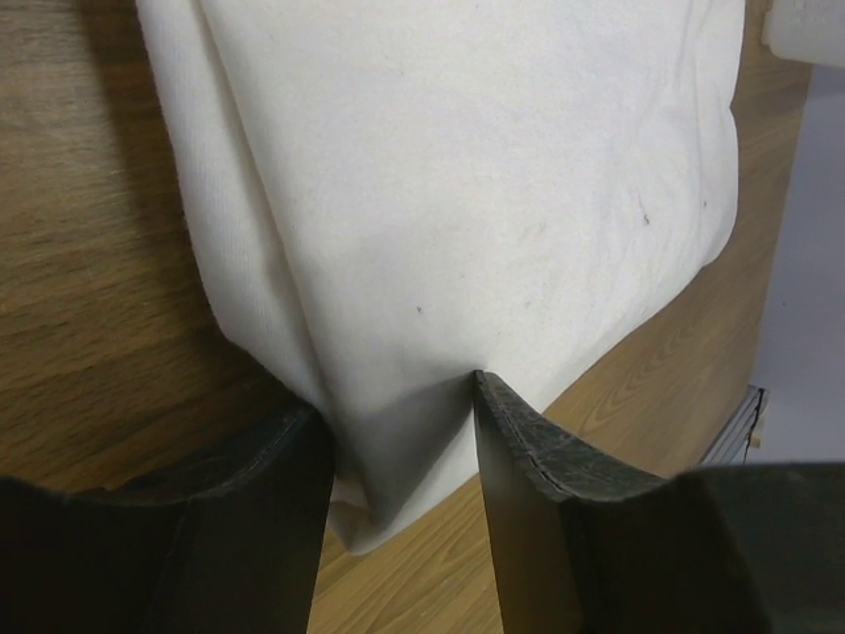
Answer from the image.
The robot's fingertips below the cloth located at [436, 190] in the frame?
Yes.
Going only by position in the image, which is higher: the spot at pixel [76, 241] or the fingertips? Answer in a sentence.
The spot at pixel [76, 241] is higher in the image.
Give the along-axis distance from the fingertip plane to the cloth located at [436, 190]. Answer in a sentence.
Along the tool axis, the cloth located at [436, 190] sits beyond the tool tip by 2.9 cm.
